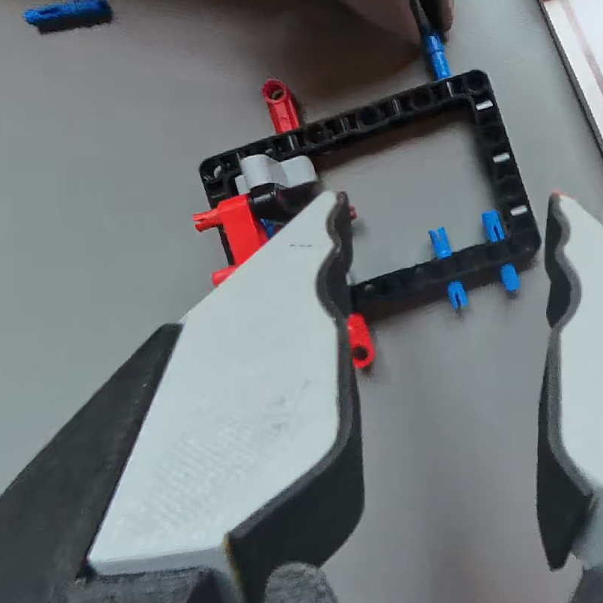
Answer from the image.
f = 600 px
What's the camera depth reading for the spot at pixel 438,471?
A) 54 cm B) 11 cm C) 31 cm D) 18 cm
D) 18 cm
Any idea how far the spot at pixel 373,118 is from the spot at pixel 303,46?
A) 3 cm B) 2 cm
A) 3 cm
I'd like the distance from the camera to the spot at pixel 43,596.
A) 7 cm B) 3 cm
A) 7 cm
What's the camera's distance to the spot at pixel 303,46?
A) 133 cm B) 68 cm C) 35 cm D) 18 cm
D) 18 cm
